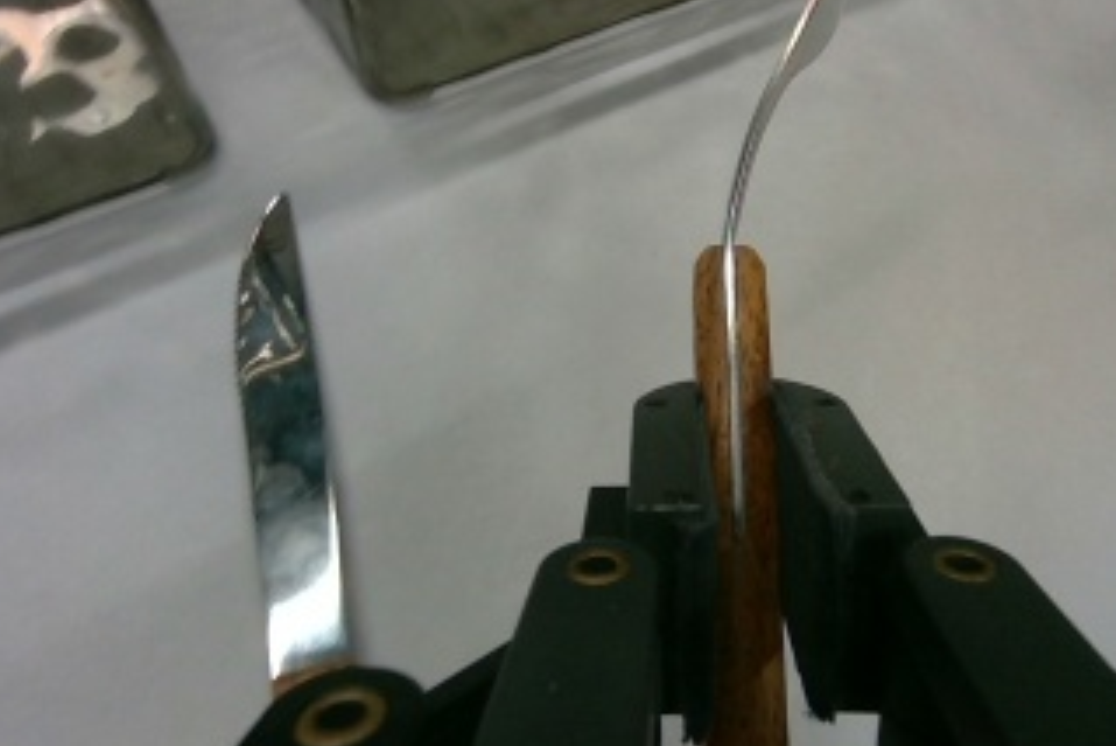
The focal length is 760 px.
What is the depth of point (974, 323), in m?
0.20
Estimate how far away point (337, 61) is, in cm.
19.6
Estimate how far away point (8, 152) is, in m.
0.14
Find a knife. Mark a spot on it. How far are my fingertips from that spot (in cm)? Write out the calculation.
Where the fingertips would meet: at (735, 443), depth ≈ 11.4 cm
Knife: at (288, 481), depth ≈ 14.8 cm
Ahead = object depth − fingertip depth = 14.8 − 11.4 = 3.4 cm
Right of the fingertips ≈ -8.5 cm
Down from the fingertips ≈ 1.0 cm
Total distance = √(ahead² + right² + down²) = √(3.4² + (-8.5)² + 1.0²) = 9.2 cm
